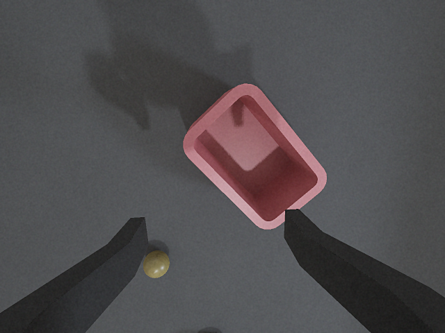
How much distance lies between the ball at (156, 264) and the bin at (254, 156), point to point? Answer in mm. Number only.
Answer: 156
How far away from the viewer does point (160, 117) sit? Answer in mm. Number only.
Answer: 219
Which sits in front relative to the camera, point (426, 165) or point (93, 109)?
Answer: point (93, 109)
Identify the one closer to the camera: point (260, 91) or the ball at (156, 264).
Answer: point (260, 91)
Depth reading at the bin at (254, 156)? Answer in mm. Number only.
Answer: 235
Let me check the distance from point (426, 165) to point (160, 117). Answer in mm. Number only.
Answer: 307
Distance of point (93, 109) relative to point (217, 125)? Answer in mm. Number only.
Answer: 120
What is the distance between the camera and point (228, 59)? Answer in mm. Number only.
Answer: 210
